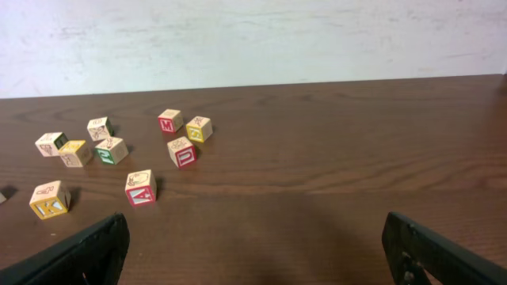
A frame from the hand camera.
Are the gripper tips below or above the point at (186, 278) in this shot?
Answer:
above
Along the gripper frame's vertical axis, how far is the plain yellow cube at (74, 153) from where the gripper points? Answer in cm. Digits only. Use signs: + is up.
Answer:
-10.2
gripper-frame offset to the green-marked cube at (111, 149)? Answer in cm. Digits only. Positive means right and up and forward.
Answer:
(-20.9, -9.7, 26.7)
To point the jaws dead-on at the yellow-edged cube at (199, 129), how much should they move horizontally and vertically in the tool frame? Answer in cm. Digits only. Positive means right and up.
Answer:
(-8.6, -8.3)
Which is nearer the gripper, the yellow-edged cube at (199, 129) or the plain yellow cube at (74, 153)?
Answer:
yellow-edged cube
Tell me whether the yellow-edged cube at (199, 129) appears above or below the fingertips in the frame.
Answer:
above
